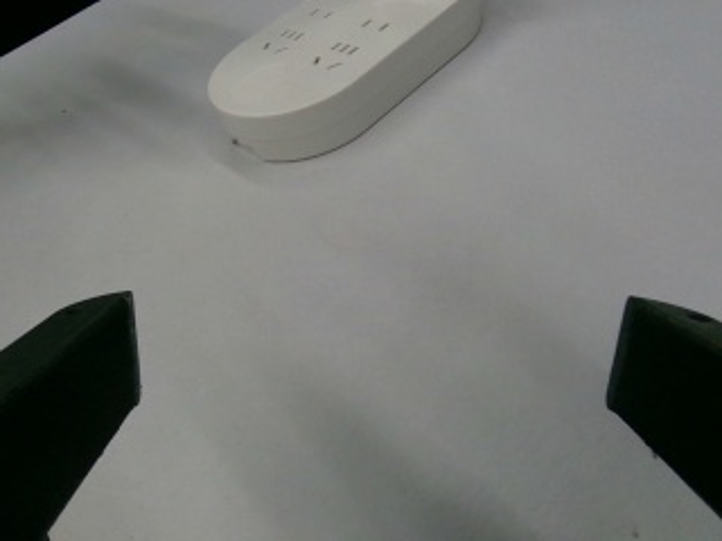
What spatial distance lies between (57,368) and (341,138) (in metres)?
0.203

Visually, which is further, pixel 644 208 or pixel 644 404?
pixel 644 208

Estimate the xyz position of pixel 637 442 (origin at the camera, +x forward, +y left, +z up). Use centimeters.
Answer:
(14.4, -7.7, -4.9)

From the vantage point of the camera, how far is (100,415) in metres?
0.076

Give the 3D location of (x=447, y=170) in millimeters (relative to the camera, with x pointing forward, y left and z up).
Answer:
(227, -39, 46)

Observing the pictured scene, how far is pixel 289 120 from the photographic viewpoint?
0.767ft

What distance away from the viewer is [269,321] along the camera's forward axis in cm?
19.8

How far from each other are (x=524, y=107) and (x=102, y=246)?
0.226 m

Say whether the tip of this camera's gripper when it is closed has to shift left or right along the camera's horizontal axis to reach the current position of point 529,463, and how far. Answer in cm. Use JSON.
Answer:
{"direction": "right", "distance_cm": 4.9}

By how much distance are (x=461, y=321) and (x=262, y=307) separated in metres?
0.080

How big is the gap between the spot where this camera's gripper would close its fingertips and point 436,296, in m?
0.080

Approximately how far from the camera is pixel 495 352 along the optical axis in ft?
0.554

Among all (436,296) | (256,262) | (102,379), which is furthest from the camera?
(256,262)

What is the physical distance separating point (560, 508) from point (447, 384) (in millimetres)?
47

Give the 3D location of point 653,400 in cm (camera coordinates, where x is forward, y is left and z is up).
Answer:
(8.5, -4.8, -2.1)

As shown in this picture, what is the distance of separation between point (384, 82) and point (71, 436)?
221mm

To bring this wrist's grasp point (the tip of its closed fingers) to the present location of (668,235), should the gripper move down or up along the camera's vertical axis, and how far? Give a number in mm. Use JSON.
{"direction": "up", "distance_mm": 19}

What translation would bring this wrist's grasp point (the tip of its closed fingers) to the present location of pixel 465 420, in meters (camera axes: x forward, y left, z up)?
(0.045, -0.033, -0.041)

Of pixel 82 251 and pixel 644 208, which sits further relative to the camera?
pixel 82 251

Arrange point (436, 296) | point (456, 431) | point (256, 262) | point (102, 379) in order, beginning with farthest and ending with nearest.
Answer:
point (256, 262)
point (436, 296)
point (456, 431)
point (102, 379)

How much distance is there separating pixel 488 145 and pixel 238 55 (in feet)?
0.504

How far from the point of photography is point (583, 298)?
174 mm

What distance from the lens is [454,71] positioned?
10.72 inches

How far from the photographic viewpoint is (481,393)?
0.529 feet

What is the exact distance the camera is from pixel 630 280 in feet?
0.571

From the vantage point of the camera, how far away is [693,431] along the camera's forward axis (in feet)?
0.254

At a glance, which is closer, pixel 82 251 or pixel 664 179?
pixel 664 179
